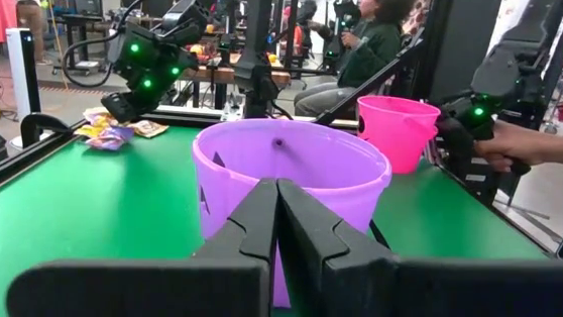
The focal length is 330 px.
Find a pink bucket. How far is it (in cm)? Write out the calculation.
Location: (399, 129)
Edge pixels: (360, 129), (428, 140)
Span in the image = √((428 − 360)² + (140 − 129)²) = 69 px
True span ≈ 11.6 cm
Distance from the camera = focal length × true span ÷ span in the image = 330 × 11.6 ÷ 69 = 55.5 cm
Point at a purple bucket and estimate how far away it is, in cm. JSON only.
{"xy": [248, 150], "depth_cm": 37.7}
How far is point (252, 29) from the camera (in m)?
0.69
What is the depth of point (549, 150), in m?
0.47
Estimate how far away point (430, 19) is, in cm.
70.4
